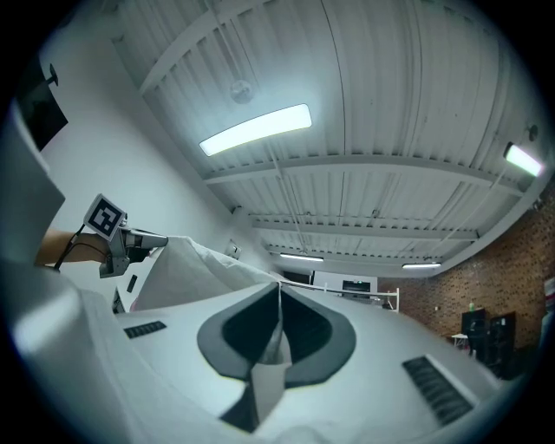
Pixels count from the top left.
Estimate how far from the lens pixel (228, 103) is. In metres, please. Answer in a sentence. From the viewpoint of this photo, pixel (228, 103) is 1.073 m away.
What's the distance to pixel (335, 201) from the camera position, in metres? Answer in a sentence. Pixel (335, 201) appears at a camera distance of 1.929 m.
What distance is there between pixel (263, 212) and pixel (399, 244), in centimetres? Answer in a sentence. From pixel (263, 212) to pixel (399, 244) it is 317.1 cm.
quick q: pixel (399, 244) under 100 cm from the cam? Nope.
